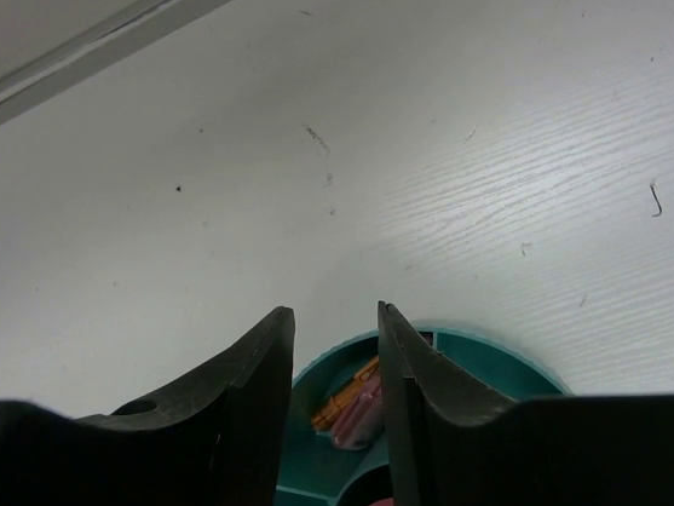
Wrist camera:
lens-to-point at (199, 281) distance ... 33 cm.
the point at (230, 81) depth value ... 33 cm.
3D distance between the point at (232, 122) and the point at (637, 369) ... 29 cm.
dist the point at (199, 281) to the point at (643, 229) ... 27 cm.
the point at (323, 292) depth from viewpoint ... 30 cm.
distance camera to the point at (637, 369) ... 24 cm.
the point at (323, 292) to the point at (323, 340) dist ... 3 cm.
